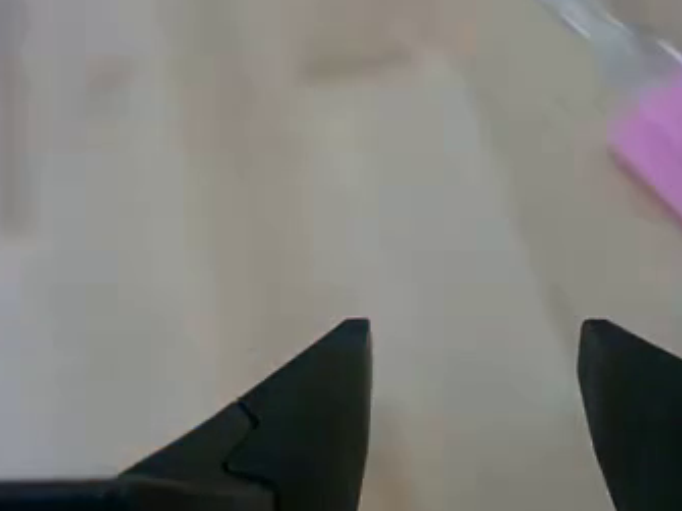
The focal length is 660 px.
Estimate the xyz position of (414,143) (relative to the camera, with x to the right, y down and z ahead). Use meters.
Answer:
(0.021, -0.031, 0.181)

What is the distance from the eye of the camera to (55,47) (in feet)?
0.755

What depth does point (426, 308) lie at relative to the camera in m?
0.164

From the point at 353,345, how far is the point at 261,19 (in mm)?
148

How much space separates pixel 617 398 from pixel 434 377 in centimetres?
7.3

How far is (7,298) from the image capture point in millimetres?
199

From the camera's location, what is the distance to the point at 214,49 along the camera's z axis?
8.33 inches

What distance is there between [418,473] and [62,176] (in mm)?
139

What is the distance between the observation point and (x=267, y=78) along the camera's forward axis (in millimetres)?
202

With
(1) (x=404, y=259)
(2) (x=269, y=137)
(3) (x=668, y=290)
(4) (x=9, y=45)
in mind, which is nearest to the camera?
(3) (x=668, y=290)

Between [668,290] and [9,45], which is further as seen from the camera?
[9,45]

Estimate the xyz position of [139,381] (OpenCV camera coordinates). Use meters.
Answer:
(-0.051, 0.033, 0.179)

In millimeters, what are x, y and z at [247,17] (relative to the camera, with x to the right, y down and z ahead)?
(-29, -76, 213)

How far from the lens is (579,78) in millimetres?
174

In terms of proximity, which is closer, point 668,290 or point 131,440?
point 668,290

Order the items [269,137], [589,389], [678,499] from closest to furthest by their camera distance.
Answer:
[678,499] → [589,389] → [269,137]

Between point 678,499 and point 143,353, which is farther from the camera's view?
point 143,353

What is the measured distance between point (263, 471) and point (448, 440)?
9.8 cm

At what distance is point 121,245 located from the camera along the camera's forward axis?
0.640 ft

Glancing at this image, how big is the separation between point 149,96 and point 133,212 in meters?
0.040

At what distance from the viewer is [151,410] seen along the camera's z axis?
175 mm

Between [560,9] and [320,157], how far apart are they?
8.2cm

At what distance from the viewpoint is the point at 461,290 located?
163 millimetres
